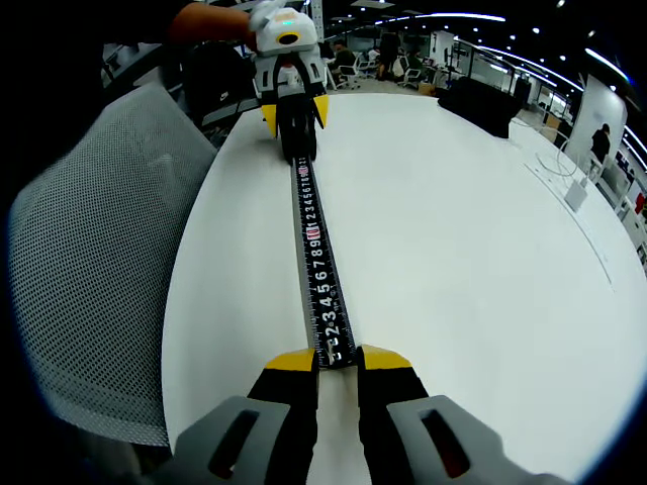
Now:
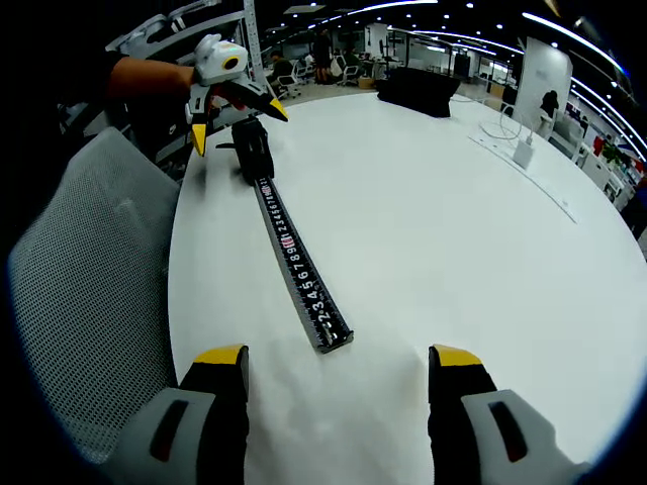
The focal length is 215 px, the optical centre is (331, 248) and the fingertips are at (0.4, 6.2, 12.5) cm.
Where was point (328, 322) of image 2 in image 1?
[335, 338]
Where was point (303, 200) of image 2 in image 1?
[341, 191]
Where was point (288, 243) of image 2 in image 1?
[313, 234]
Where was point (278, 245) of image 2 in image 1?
[301, 234]
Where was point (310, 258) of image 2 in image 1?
[334, 256]
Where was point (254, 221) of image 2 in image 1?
[282, 202]
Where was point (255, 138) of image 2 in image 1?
[300, 115]
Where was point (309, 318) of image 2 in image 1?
[315, 329]
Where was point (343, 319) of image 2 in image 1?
[352, 339]
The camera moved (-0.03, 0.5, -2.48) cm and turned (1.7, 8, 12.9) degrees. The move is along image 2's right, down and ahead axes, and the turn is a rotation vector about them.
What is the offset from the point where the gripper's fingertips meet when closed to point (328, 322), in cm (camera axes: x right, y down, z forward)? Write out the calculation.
Match in image 1: (335, 338)
Lens distortion: small
Corrected for the turn = (335, 338) rotated by (-1.7, -8, -12.9) degrees = (326, 346)
Disparity in y = 346 - 322 = 24 px
Pixels from centre = 346 - 248 = 98 px
Depth = (focal length × move down - pixels from centre × move ahead) / disparity = (215 × 0.5 - 98 × (-2.48)) / 24 = (107.5 - (-243.04)) / 24 = 350.54 / 24 = 14.6 cm
Right of the camera ≈ -0.3 cm
Down from the camera ≈ 5.3 cm
Offset = (right, down, depth) - fingertips = (-0.3, 5.3, 14.6) - (0.4, 6.2, 12.5) = (-0.7, -0.9, 2.1) cm
If I closed now, would that point be between the fingertips? no
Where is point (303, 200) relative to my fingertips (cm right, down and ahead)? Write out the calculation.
Match in image 1: (341, 191)
Lens distortion: small
Corrected for the turn = (341, 191) rotated by (-1.7, -8, -12.9) degrees = (299, 200)
Disparity in x = 299 - 303 = -4 px, too small to triangulate
Depth by eye ≈ 24.8 cm
Right of the camera = (x - centre x) × depth / focal length = (303 - 331) × 24.8 / 215 = -3.2 cm
Down from the camera = (y - centre y) × depth / focal length = (200 - 248) × 24.8 / 215 = -5.5 cm
Offset = (right, down, depth) - fingertips = (-3.2, -5.5, 24.8) - (0.4, 6.2, 12.5) = (-3.6, -11.7, 12.3) cm
If I closed now, would that point be between the fingertips? no
